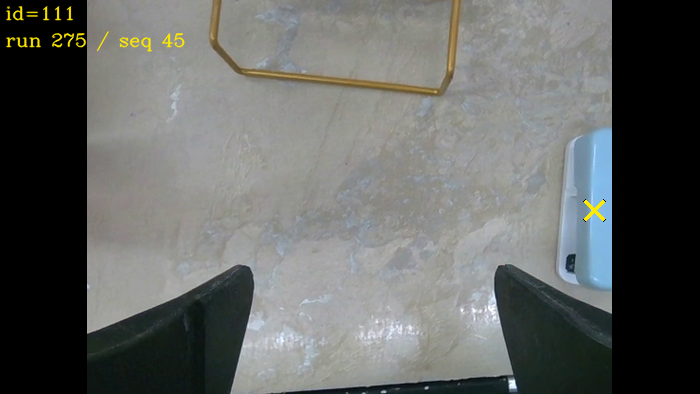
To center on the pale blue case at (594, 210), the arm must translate right.
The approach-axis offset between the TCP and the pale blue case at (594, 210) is nine centimetres.
